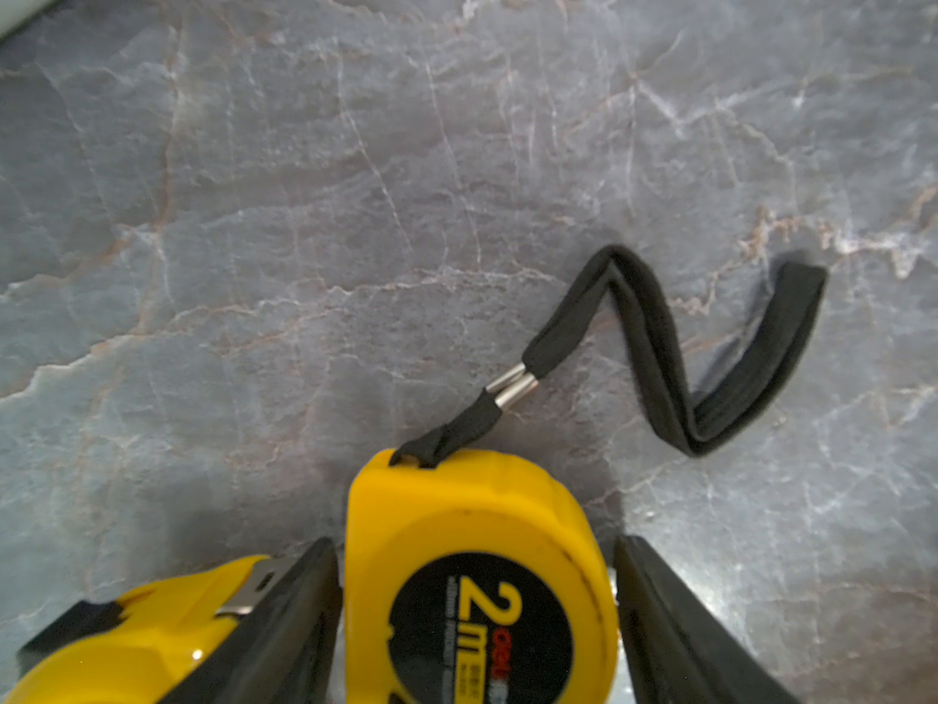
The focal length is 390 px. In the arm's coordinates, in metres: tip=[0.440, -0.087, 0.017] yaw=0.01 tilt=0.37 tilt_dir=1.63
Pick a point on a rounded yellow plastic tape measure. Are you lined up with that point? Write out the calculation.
Rounded yellow plastic tape measure: pixel (479, 602)
Going straight down, the gripper lands at: (472, 564)
Gap right in the picture: about 0.002 m
Gap up in the picture: about 0.007 m (measured in the arm's xy plane; from this camera angle, the point appears below the landing spot)
Picture right, in the arm's axes = (cos(yaw), sin(yaw)) = (cos(0.01), sin(0.01)) = (1.000, 0.010)
Picture up, in the arm's axes = (-sin(yaw), cos(yaw)) = (-0.010, 1.000)
Move = gap right * picture right + gap up * picture up = 0.002 * (1.000, 0.010) + 0.007 * (-0.010, 1.000) = (0.002, 0.007) m
Goal = tip + move = (0.440, -0.087) + (0.002, 0.007) = (0.442, -0.080) m
Length of the move = sqrt(0.002^2 + 0.007^2) = 0.007 m
Lined up (within 0.02 m)? 0.007 < 0.02, so yes
